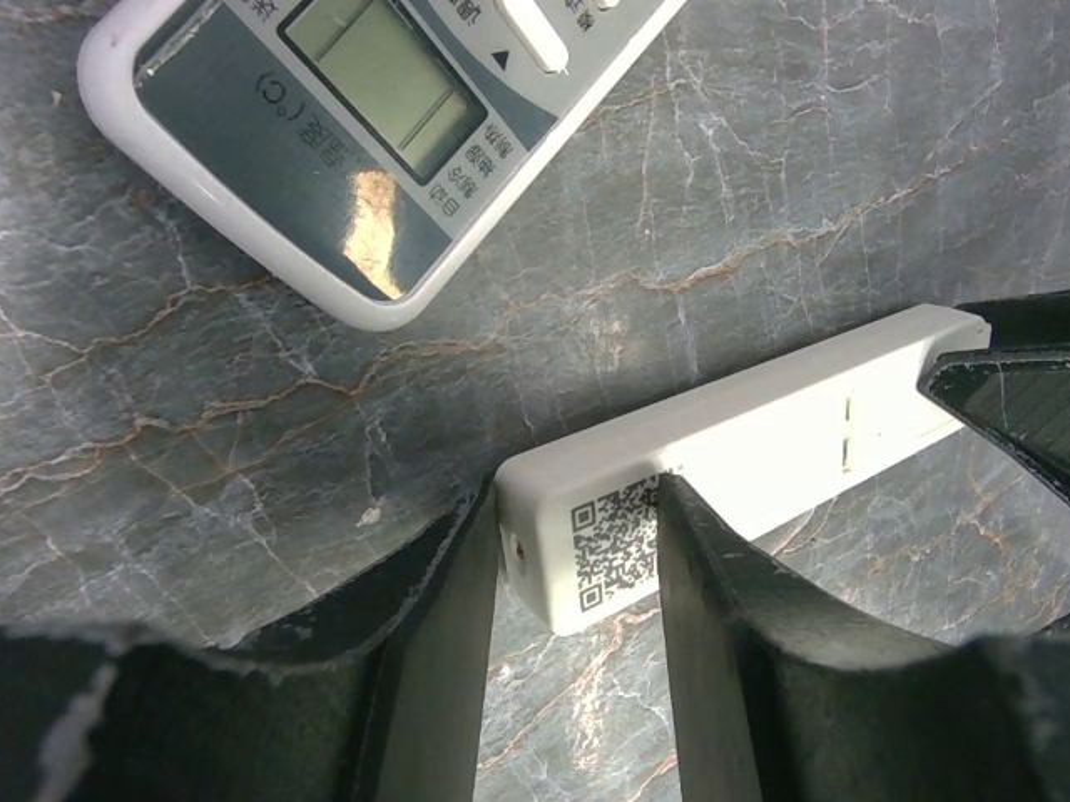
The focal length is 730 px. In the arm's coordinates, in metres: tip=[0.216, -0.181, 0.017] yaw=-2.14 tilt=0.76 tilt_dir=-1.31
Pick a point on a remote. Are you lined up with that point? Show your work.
Remote: pixel (768, 433)
Spot straight below the gripper: (575, 493)
Gap right in the image ≈ 0.046 m
Gap up in the image ≈ 0.006 m
Image right, in the arm's axes = (cos(yaw), sin(yaw)) = (cos(-2.14), sin(-2.14)) = (-0.539, -0.842)
Image up, in the arm's axes = (-sin(yaw), cos(yaw)) = (0.842, -0.539)
Move = gap right * image right + gap up * image up = 0.046 * (-0.539, -0.842) + 0.006 * (0.842, -0.539) = (-0.020, -0.042) m
Target = tip + move = (0.216, -0.181) + (-0.020, -0.042) = (0.196, -0.223) m
Distance to move = sqrt((-0.020)^2 + (-0.042)^2) = 0.047 m
Lined up (within 0.02 m)? 0.047 >= 0.02, so no
